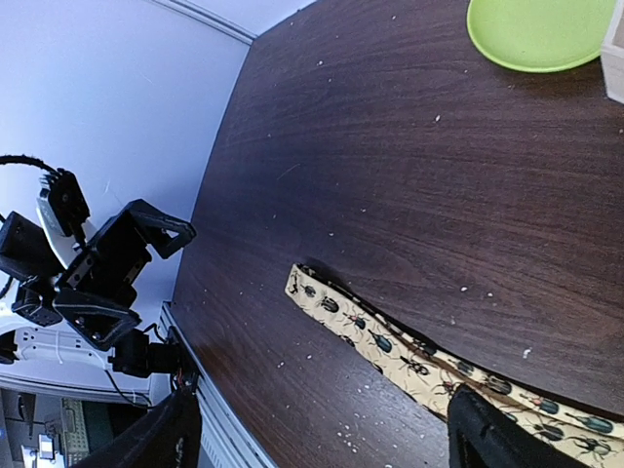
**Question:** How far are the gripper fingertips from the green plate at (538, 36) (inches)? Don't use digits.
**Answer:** twelve inches

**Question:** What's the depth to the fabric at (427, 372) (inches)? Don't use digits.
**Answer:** nine inches

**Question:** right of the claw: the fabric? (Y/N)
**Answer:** Y

